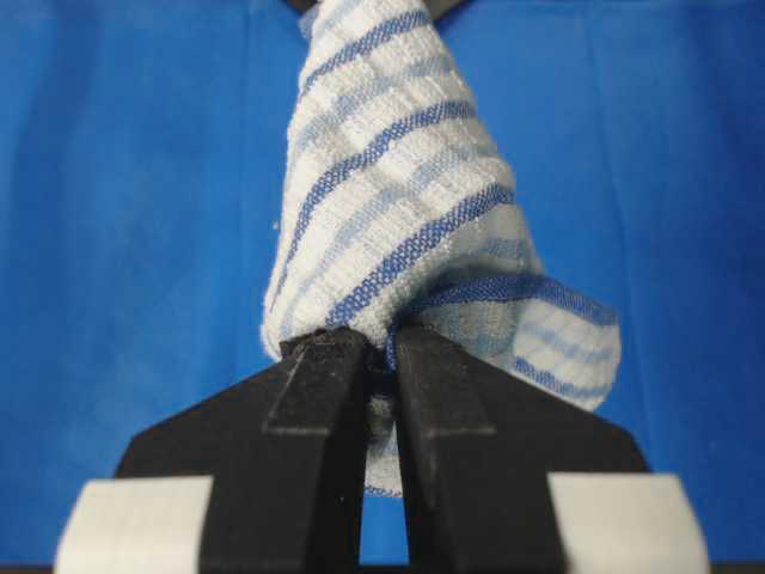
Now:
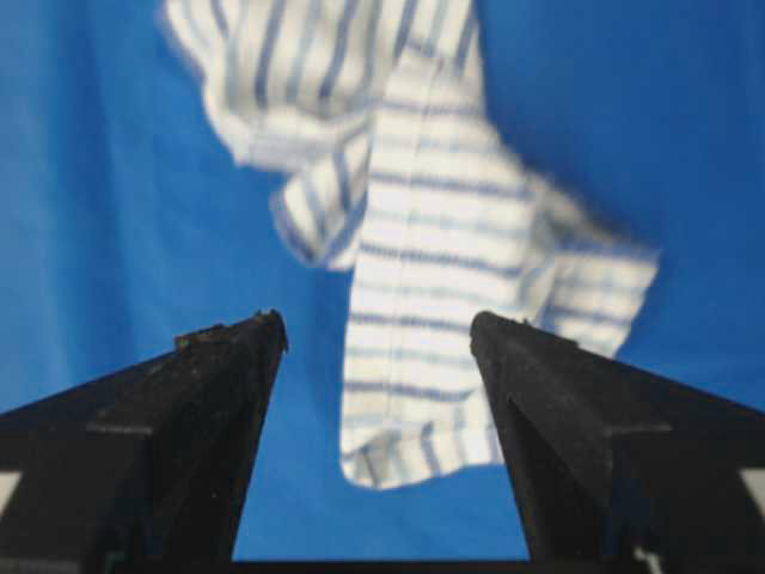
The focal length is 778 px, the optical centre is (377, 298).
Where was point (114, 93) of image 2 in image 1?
[243, 353]
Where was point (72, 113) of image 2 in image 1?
[216, 361]
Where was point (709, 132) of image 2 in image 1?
[615, 419]
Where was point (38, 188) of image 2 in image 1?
[187, 404]
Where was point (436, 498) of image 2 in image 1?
out of view
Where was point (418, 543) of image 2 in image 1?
out of view
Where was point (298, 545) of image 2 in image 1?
out of view
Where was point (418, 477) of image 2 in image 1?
out of view
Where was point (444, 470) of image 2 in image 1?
out of view
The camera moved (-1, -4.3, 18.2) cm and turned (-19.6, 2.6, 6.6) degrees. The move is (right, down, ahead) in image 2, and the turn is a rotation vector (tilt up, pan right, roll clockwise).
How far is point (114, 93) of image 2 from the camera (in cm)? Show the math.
In image 1: (243, 353)
Lens distortion: small
With the camera's turn undone = (243, 353) rotated by (19.6, -2.6, -6.6) degrees = (193, 99)
Disparity in x = 193 − 114 = 79 px
Pixels from centre = 193 − 377 = -184 px
Depth = (focal length × move right − pixels from centre × move ahead) / disparity = (778 × (-1) − (-184) × 18.2) / 79 = (-778 − (-3348.8)) / 79 = 2570.8 / 79 = 32.5 cm
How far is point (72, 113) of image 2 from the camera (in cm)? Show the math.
In image 1: (216, 361)
Lens distortion: small
With the camera's turn undone = (216, 361) rotated by (19.6, -2.6, -6.6) degrees = (166, 111)
Disparity in x = 166 − 72 = 94 px
Pixels from centre = 166 − 377 = -211 px
Depth = (focal length × move right − pixels from centre × move ahead) / disparity = (778 × (-1) − (-211) × 18.2) / 94 = (-778 − (-3840.2)) / 94 = 3062.2 / 94 = 32.6 cm
